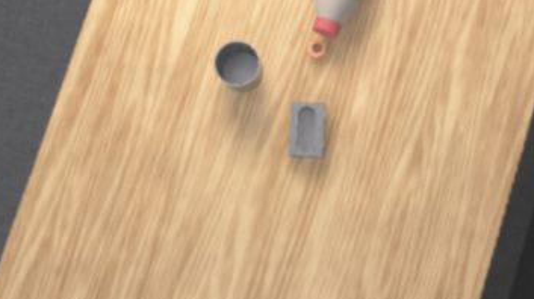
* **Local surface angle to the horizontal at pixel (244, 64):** 1 deg
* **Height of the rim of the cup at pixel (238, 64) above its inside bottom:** 5 centimetres
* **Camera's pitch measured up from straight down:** 7 deg
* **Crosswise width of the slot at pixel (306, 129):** 2 centimetres
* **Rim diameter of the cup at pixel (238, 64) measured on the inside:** 5 centimetres
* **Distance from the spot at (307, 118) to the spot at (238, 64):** 10 centimetres
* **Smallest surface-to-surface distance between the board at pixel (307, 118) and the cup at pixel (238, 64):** 4 centimetres
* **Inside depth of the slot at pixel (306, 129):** 2 centimetres
